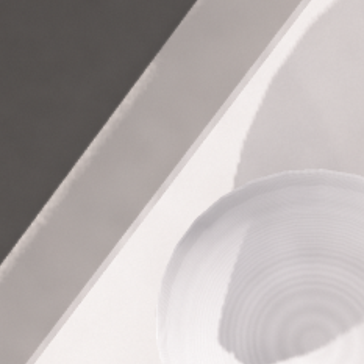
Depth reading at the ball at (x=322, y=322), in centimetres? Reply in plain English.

That's 12.4cm.

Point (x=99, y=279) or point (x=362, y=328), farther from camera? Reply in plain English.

Point (x=99, y=279) is the more distant one.

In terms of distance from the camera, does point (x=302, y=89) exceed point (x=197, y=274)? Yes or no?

Yes

